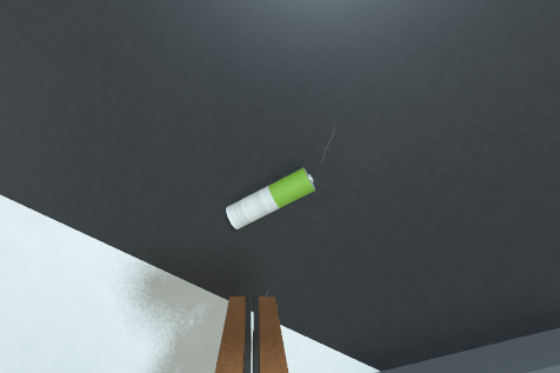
To bring the fingertips to the battery, the gripper must move 9mm right, 8mm up and 88mm forward.
Aligning the claw with the spot at pixel (x=150, y=141) in the tool frame takes 59mm left and 35mm up.
Relative to where the gripper currently aims, the spot at pixel (x=414, y=179) lies 90mm right and 16mm up.
Right now, the spot at pixel (x=241, y=238) is 106mm from the gripper tips.
Only counting the approach direction, the spot at pixel (x=150, y=141) is forward of the fingertip plane by 104mm.
